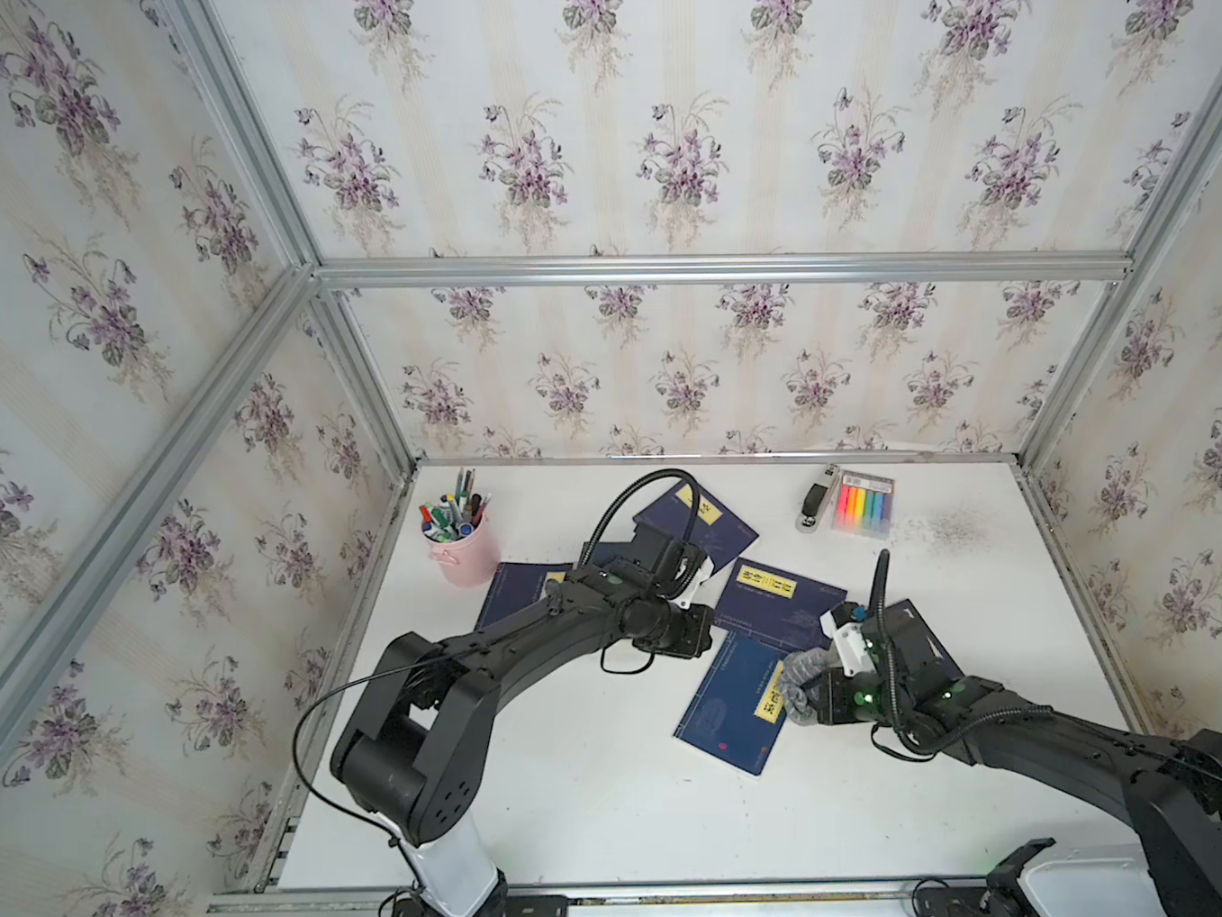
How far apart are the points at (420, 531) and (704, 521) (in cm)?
45.2
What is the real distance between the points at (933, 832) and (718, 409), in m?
0.754
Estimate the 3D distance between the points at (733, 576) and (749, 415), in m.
0.333
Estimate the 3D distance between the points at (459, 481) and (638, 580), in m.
0.433
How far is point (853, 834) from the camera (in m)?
0.823
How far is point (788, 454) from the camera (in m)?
1.296
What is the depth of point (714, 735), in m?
0.891
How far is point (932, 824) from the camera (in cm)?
83.2
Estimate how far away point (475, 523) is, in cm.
99.6
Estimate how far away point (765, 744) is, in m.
0.881
